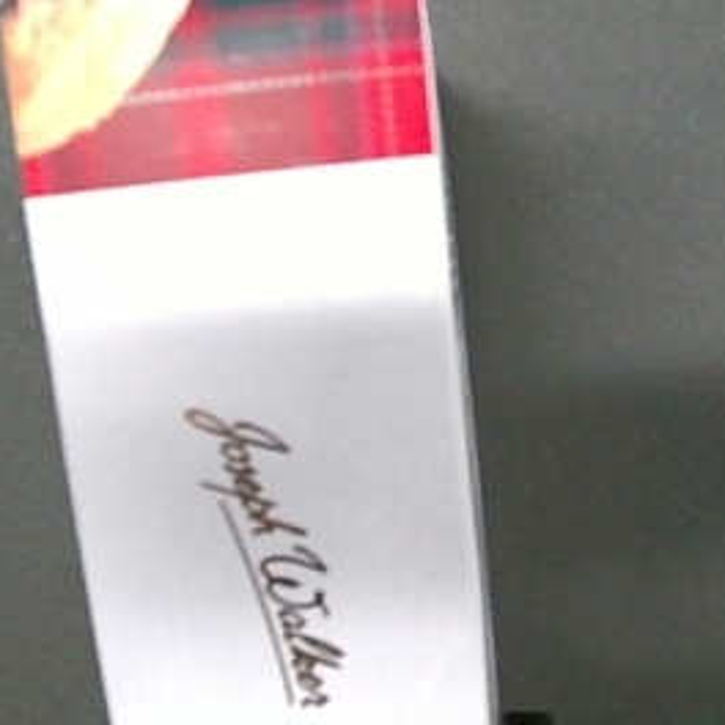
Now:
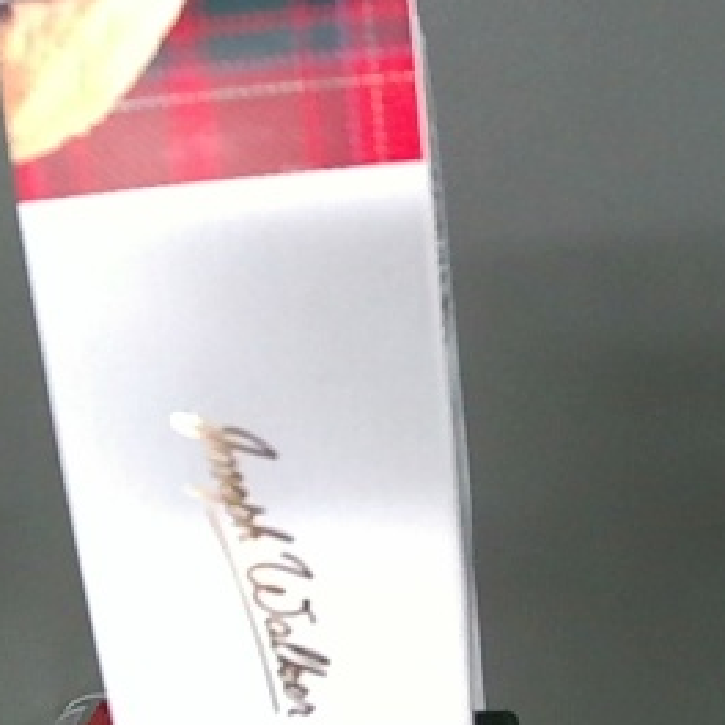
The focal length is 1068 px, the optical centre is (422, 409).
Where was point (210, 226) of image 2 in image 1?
moved
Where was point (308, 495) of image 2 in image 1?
moved
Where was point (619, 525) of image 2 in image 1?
out of view
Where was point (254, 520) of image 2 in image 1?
moved
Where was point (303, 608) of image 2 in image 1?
moved
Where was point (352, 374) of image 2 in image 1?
moved
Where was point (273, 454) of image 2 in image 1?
moved
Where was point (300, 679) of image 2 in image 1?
moved
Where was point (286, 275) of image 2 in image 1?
moved
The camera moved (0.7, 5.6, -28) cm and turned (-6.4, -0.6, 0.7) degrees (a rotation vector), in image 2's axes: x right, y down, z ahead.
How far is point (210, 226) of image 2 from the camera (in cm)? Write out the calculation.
Match in image 1: it moved, so can't triangulate
Depth by eye ~ 8.6 cm
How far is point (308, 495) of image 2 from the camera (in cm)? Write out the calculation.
Match in image 1: it moved, so can't triangulate
Depth by eye ~ 9.2 cm
